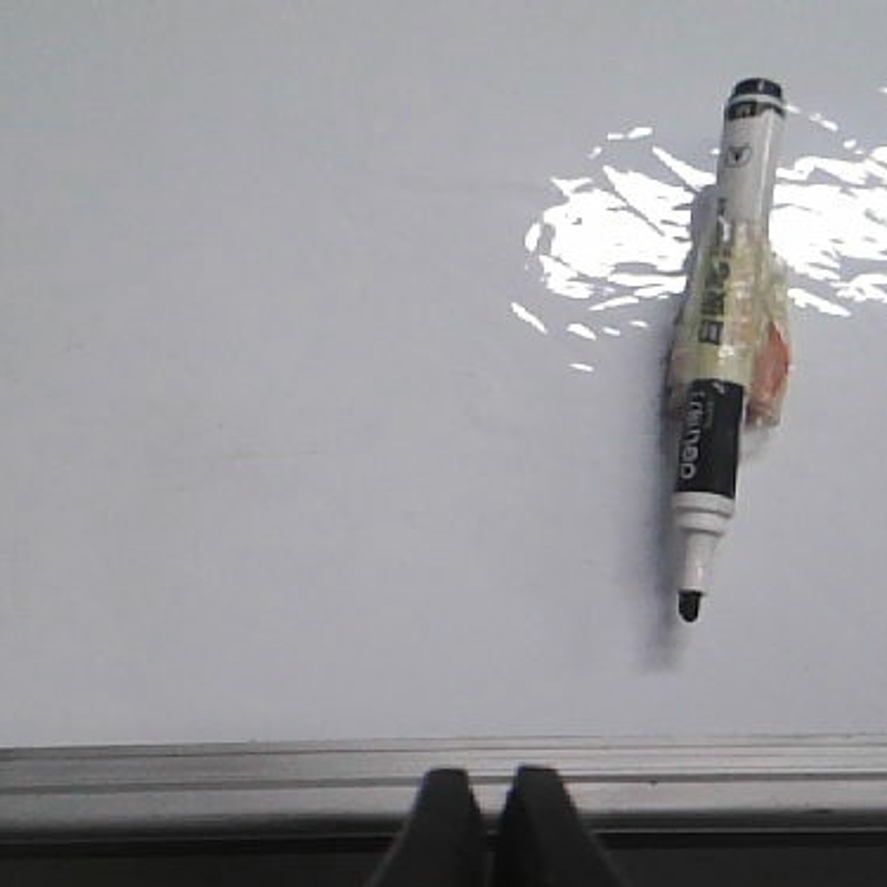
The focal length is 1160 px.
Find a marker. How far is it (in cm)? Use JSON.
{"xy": [720, 329], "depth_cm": 27.5}
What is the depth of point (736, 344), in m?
0.27
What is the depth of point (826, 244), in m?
0.31
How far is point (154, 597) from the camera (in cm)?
28.7
